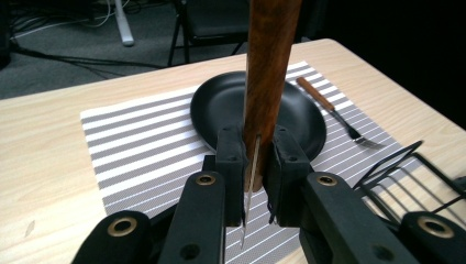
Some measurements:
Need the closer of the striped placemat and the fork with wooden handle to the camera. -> striped placemat
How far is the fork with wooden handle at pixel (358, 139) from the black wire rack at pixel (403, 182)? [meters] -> 0.089
